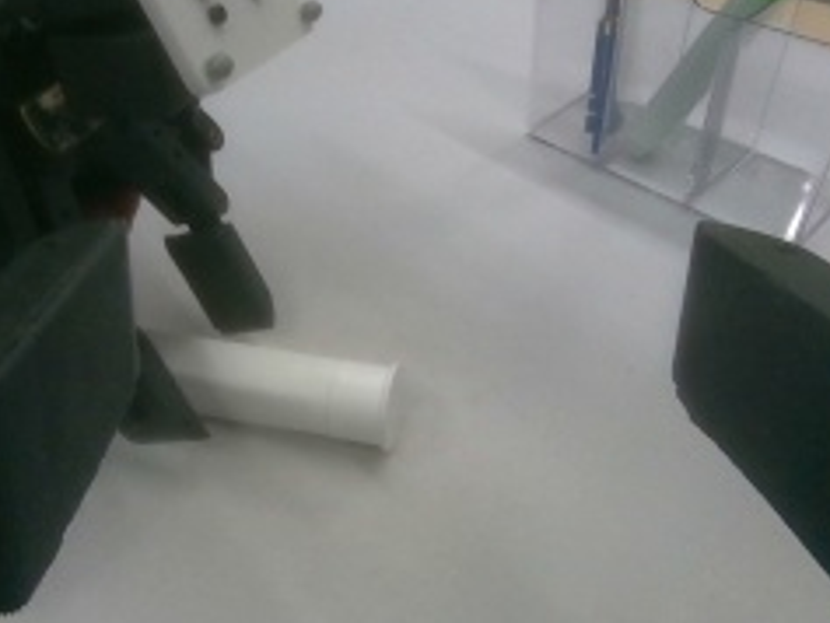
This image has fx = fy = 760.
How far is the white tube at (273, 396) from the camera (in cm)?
23.5
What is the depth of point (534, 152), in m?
0.355
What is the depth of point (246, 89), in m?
0.421
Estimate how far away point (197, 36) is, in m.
0.169
